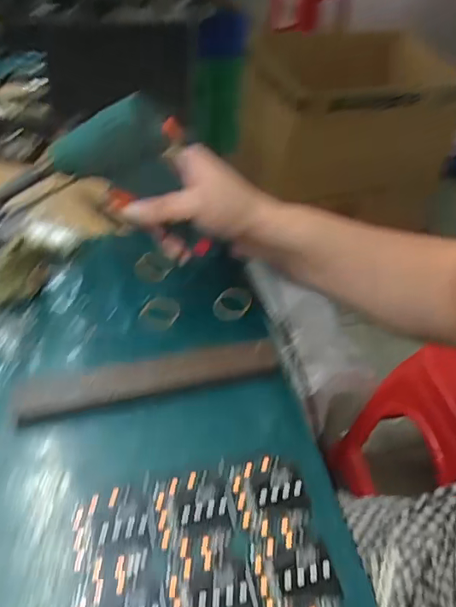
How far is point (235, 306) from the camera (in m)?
0.46
